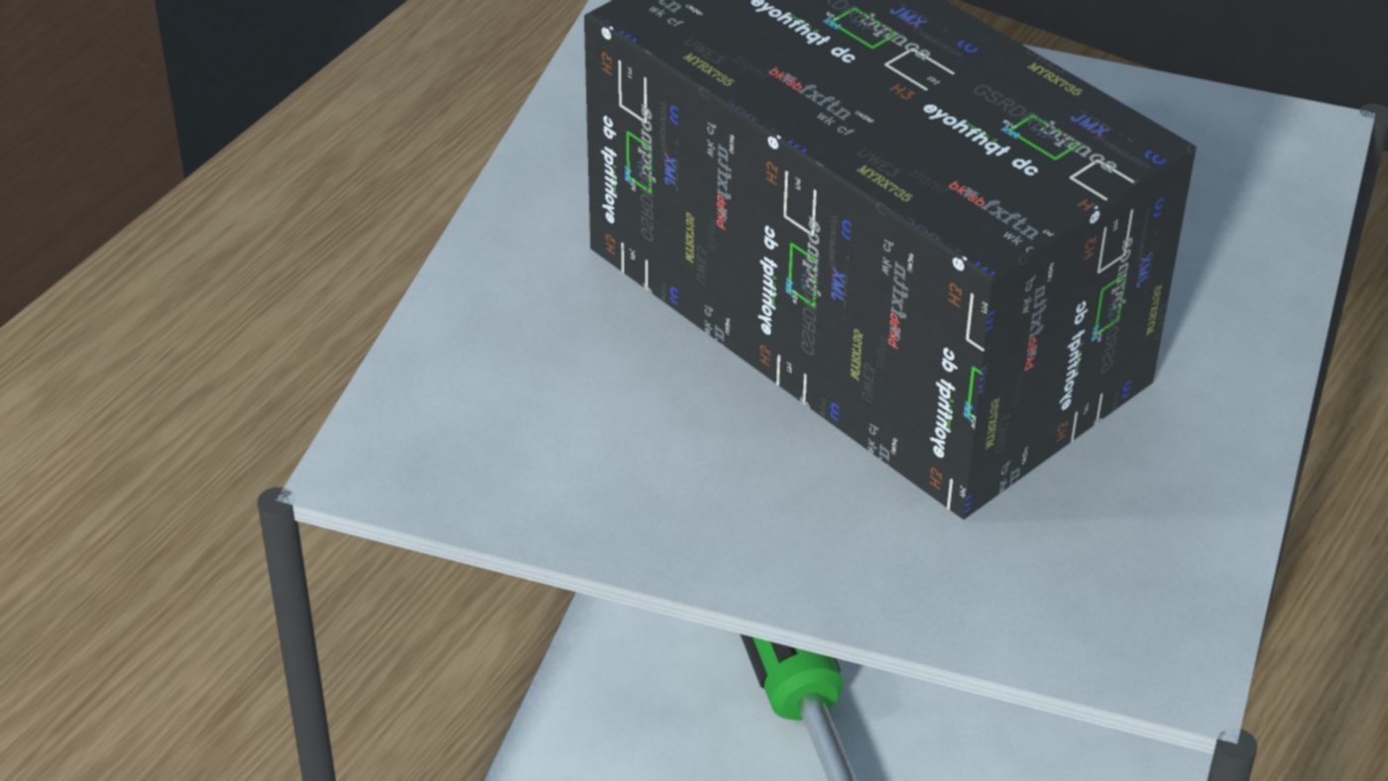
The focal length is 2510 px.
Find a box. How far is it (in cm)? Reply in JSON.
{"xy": [889, 219], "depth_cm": 53.2}
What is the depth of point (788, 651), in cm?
79.5
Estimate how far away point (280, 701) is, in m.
0.819
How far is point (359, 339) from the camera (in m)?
0.946
